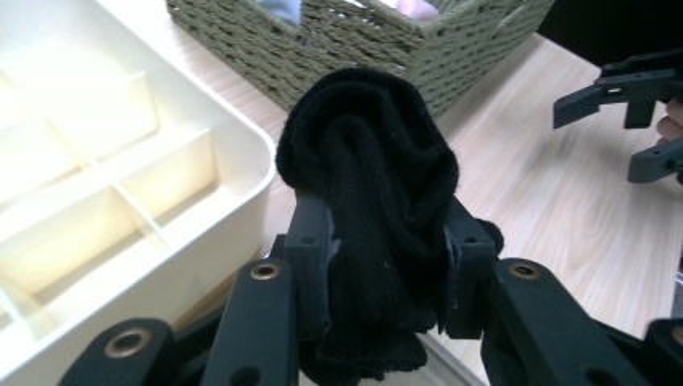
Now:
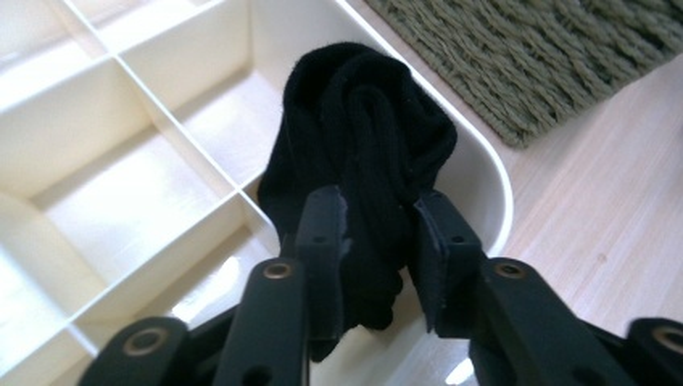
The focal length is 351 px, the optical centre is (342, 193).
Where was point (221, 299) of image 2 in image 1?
[109, 281]
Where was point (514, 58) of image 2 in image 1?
hidden
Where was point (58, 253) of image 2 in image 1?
out of view
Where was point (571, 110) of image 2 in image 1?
hidden
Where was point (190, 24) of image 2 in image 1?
[103, 93]
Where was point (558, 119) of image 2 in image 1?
hidden
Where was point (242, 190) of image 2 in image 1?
[115, 180]
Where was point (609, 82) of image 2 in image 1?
hidden
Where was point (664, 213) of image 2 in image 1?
[503, 217]
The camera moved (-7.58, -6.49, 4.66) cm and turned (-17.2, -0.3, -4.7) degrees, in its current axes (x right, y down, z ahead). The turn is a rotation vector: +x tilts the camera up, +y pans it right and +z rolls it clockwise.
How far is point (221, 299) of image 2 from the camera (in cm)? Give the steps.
In image 1: (109, 281)
Lens distortion: small
With the camera's turn undone = (109, 281) rotated by (17.2, 0.3, 4.7) degrees = (114, 155)
Shift in y = 155 - 299 = -144 px
Pixels from centre = 155 - 193 = -38 px
Depth = (focal length * move down - pixels from centre * move ahead) / shift = (351 * (-6.49) - (-38) * 4.66) / (-144) = (-2277.99 - (-177.08)) / (-144) = -2100.91 / (-144) = 14.6 cm
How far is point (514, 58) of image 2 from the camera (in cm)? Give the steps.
In image 1: hidden, so can't triangulate
Depth: about 17.2 cm
